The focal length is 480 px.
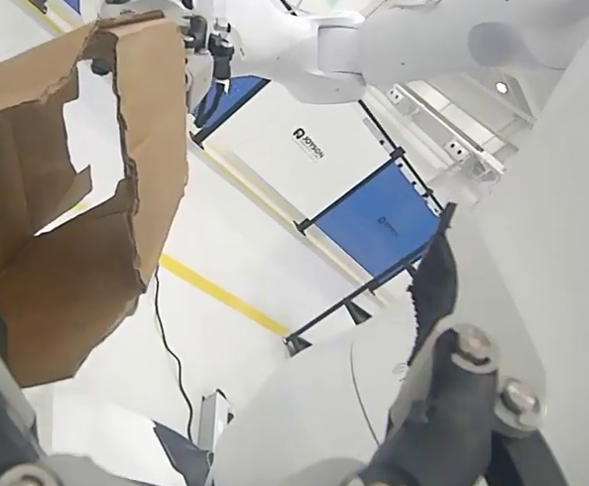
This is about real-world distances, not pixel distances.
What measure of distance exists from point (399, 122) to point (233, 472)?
473.0cm

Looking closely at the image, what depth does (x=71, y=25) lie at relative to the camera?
264.5 cm

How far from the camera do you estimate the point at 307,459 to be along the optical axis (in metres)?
0.38

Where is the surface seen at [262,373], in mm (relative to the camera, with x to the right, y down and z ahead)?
(-143, 559, 2129)

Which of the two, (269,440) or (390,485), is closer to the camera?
(390,485)

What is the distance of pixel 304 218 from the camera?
4.32 meters

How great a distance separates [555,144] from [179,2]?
0.27m

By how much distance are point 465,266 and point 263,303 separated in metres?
2.53

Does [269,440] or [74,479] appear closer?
[74,479]

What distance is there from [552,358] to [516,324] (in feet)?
0.79

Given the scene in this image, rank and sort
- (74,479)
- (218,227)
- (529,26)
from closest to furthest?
(74,479) < (529,26) < (218,227)

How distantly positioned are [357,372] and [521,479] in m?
0.32

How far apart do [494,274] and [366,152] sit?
4.01 metres

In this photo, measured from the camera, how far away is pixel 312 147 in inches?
150.76

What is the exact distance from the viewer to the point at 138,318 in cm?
157.7

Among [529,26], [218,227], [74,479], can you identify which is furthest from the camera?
[218,227]

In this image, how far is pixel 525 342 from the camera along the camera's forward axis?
0.317 ft

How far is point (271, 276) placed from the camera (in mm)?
2960

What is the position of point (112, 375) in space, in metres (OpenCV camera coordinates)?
(-0.514, 0.381, 1.327)

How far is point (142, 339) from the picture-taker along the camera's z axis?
5.037ft

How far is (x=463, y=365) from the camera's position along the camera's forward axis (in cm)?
8.6

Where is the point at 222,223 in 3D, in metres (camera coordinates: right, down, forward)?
(-0.427, -0.113, 2.832)
